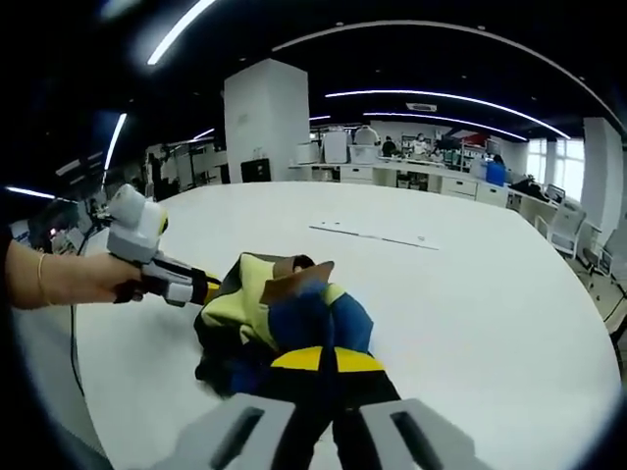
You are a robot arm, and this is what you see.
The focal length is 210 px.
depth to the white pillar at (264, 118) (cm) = 249
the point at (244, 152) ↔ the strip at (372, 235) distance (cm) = 292
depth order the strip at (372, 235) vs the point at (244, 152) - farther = point at (244, 152)
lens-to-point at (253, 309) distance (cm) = 17
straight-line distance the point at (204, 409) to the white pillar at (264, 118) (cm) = 303
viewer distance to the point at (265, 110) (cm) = 244
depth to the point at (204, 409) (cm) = 11
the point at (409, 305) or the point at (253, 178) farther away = point at (253, 178)
